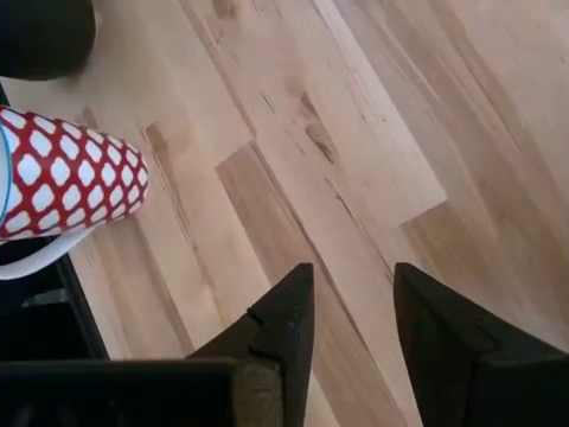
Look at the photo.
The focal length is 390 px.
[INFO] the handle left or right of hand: left
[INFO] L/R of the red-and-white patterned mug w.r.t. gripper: left
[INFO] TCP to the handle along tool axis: 15 centimetres
